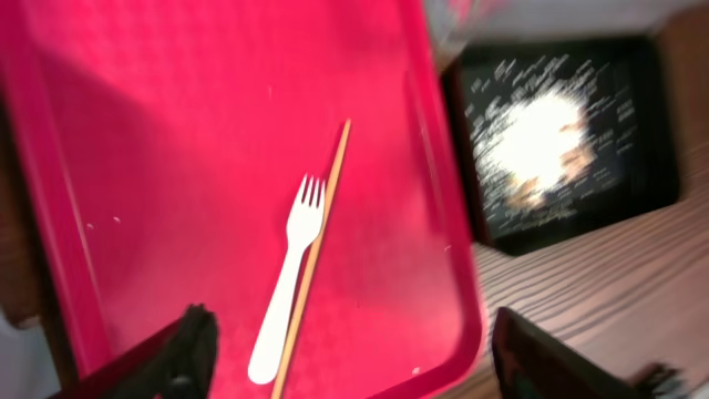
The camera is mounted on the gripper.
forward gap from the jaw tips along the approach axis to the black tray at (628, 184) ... 11.9 inches
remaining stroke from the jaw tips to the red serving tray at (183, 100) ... 7.5 inches
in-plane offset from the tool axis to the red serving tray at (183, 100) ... 4.8 inches to the left and 0.9 inches up
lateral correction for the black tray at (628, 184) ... right
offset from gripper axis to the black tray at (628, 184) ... 12.3 inches to the right and 3.5 inches down
